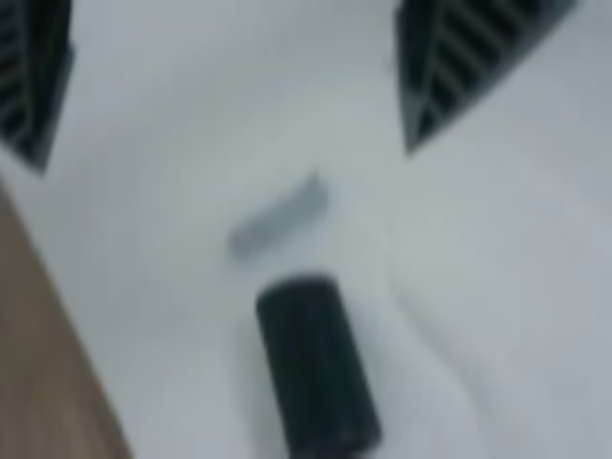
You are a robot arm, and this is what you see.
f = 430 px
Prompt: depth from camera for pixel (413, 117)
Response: Roughly 3.5 inches.

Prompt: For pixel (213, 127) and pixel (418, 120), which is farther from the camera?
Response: Pixel (213, 127).

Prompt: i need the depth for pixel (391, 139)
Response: Roughly 7.6 inches.

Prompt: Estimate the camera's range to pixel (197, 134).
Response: Roughly 7.2 inches.

